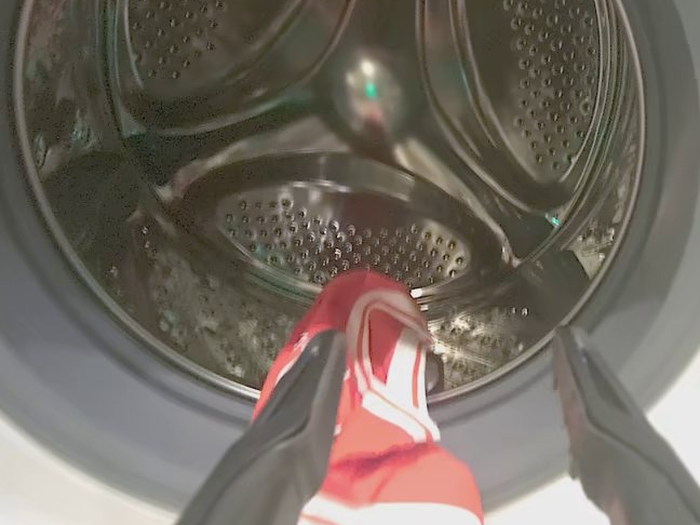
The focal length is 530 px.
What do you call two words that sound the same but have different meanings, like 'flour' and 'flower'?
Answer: They are called homophones.
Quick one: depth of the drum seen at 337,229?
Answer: 611 millimetres
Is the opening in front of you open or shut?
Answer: It's open.
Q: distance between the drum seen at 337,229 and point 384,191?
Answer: 67 millimetres
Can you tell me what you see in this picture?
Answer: Your two dark gripper fingers are at the mouth of a shiny metal washing machine drum, with a red and white cloth item between them.
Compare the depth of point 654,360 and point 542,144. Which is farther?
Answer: point 542,144
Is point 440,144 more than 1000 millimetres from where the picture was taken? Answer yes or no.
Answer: no
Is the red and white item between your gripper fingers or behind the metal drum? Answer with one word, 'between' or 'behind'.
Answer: Between
